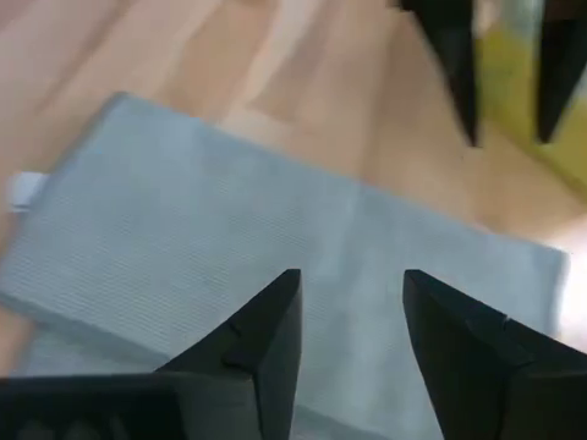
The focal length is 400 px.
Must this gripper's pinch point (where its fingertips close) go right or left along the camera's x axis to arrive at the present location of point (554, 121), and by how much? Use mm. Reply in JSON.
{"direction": "right", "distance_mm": 99}

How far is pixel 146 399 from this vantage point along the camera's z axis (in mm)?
35

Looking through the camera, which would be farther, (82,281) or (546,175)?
(546,175)

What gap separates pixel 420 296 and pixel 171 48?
9.81 inches

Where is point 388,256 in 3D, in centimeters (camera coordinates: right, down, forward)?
(6.0, 2.3, 24.5)

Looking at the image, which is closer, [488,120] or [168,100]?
[168,100]

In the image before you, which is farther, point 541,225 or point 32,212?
point 541,225

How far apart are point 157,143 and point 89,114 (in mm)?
40

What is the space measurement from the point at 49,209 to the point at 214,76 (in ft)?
0.43

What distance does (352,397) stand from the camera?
0.670 feet

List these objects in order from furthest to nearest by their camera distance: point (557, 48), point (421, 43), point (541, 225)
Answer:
point (421, 43) > point (541, 225) > point (557, 48)

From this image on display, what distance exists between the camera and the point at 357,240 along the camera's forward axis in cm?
24.5

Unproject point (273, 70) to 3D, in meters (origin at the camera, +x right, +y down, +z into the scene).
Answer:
(-0.014, -0.107, 0.286)

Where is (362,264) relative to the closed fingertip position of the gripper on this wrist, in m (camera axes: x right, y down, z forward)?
(0.022, 0.008, 0.130)

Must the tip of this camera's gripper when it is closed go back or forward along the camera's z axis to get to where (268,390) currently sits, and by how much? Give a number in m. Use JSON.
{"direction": "back", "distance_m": 0.045}

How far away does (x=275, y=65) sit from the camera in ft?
0.95

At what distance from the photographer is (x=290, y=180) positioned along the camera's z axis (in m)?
0.25

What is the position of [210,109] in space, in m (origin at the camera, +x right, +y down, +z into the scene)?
(-0.052, -0.071, 0.259)

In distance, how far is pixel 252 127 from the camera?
26.0 centimetres

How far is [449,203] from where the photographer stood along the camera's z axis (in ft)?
0.90

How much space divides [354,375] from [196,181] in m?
0.14

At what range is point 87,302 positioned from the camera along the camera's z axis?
194mm

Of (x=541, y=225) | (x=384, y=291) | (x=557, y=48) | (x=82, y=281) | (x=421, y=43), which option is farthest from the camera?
(x=421, y=43)

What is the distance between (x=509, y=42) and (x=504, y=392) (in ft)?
0.96

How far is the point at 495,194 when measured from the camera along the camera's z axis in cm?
29.1

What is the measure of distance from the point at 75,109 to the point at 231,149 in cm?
8.9

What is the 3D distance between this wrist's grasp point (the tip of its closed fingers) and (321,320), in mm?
116
